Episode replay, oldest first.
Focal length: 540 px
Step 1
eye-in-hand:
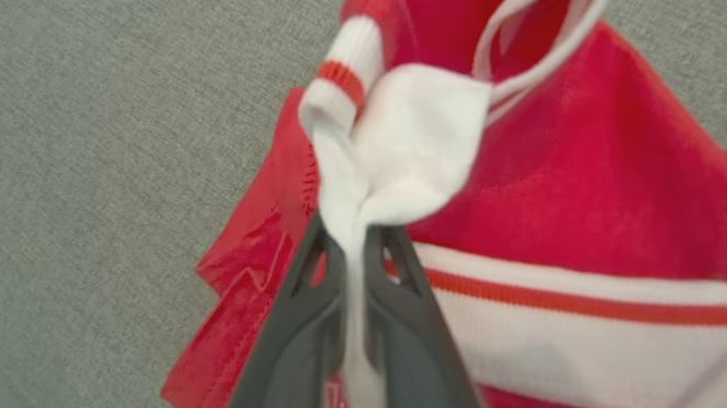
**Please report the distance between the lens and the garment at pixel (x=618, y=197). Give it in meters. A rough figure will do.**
0.14

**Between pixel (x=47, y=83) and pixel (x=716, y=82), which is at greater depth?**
pixel (x=47, y=83)

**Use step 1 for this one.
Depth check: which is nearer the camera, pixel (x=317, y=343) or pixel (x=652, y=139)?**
pixel (x=317, y=343)

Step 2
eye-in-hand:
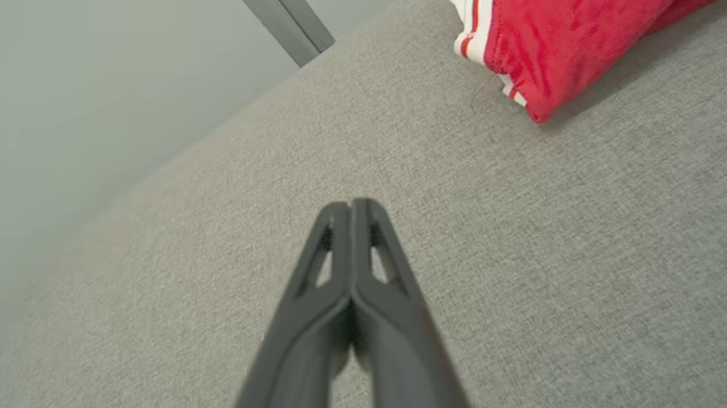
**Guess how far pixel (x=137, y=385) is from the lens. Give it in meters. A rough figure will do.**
0.30

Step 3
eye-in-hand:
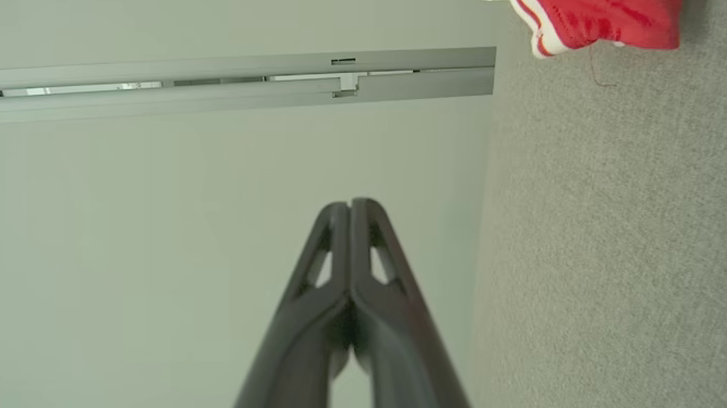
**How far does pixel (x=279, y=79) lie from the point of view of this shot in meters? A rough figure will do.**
0.74

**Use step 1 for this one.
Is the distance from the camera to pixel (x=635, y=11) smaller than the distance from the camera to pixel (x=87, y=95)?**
Yes

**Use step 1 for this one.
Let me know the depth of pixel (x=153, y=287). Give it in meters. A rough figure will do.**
0.17

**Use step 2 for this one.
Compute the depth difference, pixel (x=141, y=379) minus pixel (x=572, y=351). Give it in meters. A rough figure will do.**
0.11

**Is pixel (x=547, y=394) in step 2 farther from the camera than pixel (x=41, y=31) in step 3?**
No

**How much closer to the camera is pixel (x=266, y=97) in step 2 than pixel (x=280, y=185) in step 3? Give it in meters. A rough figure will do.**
0.35

